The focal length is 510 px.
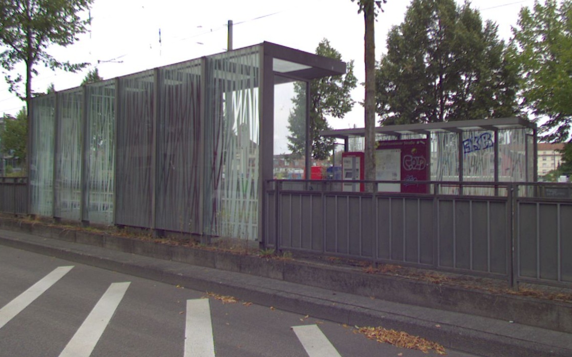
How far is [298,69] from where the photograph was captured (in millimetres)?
8323

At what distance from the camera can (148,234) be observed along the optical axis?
845 cm

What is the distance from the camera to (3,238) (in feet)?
34.3

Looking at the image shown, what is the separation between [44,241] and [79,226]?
699 millimetres

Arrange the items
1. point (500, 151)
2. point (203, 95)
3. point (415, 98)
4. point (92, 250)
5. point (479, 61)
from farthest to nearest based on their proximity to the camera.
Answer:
point (415, 98)
point (479, 61)
point (500, 151)
point (92, 250)
point (203, 95)

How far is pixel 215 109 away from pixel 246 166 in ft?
4.04

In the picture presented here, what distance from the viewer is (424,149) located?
1807cm

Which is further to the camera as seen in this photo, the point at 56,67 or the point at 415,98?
the point at 415,98

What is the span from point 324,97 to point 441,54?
32.0ft

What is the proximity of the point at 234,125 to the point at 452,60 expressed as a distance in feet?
81.3

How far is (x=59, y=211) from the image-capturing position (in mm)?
10342

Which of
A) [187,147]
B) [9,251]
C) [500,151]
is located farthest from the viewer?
[500,151]

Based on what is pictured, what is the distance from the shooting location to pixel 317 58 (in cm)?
734

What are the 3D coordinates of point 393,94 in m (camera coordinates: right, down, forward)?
(6.46, -4.92, 30.30)

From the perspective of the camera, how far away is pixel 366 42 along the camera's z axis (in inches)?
233

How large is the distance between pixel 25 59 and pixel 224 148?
8061 mm

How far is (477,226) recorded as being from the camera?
469cm

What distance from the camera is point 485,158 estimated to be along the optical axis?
17.0m

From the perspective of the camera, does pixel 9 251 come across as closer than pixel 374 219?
No

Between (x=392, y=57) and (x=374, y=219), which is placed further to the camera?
(x=392, y=57)

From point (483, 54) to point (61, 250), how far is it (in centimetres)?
2429

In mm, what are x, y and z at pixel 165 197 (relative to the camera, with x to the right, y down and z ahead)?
(-1931, 288, 8141)

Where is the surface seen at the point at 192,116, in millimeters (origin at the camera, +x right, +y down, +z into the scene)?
(-1410, -922, 7695)
